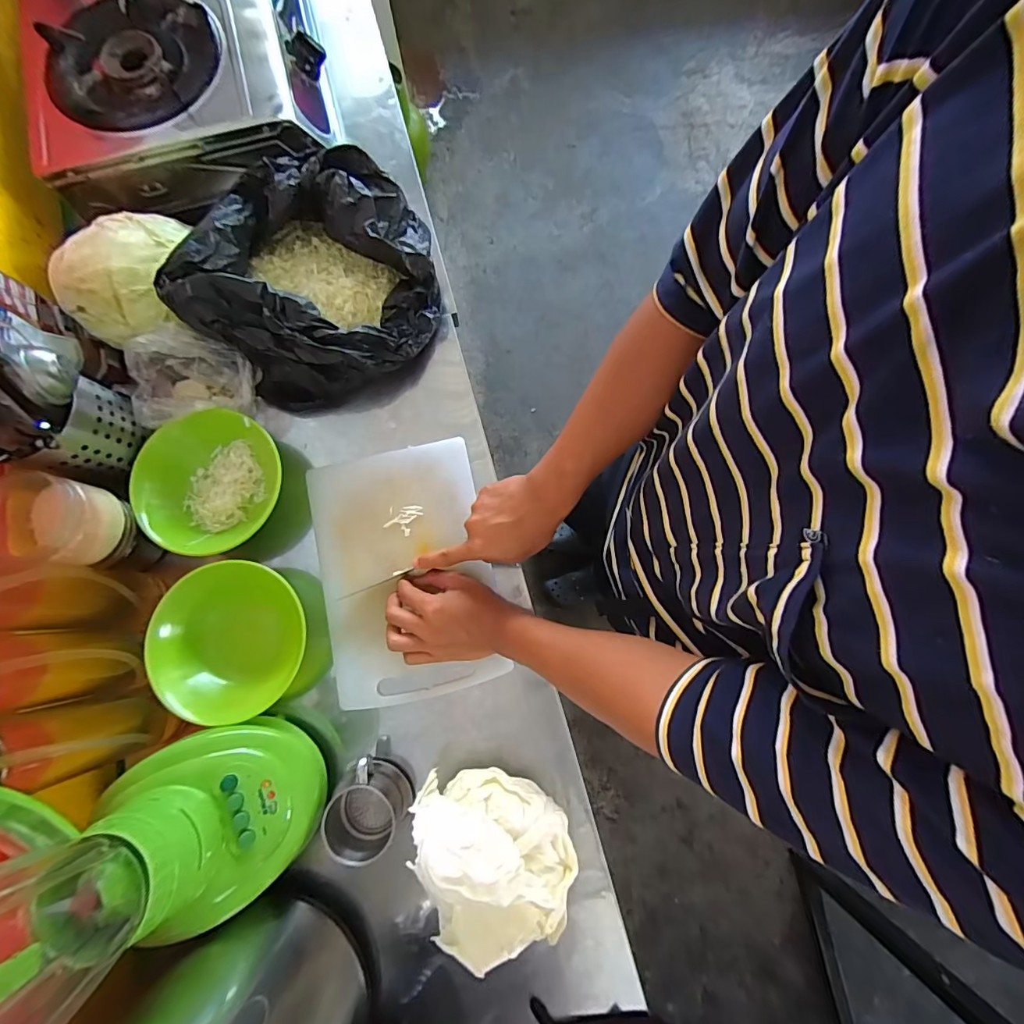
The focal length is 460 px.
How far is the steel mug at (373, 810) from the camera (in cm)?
51.7
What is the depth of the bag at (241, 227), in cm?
57.9
